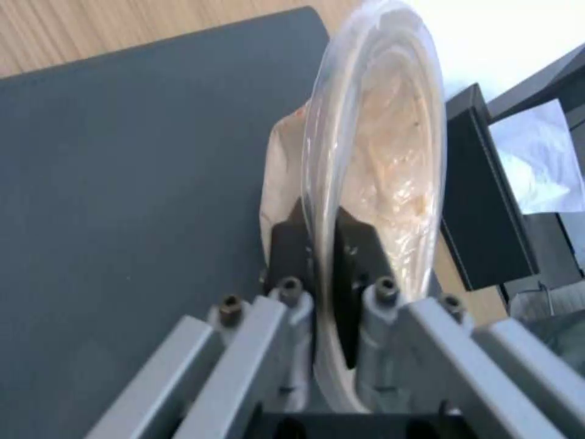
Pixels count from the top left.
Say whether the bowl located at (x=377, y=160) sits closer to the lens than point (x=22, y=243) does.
no
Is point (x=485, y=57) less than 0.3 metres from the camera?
no
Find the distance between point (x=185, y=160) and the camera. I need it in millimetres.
171
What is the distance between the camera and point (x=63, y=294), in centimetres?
11.8
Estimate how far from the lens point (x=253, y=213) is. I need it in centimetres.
19.6
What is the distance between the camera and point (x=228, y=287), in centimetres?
17.0
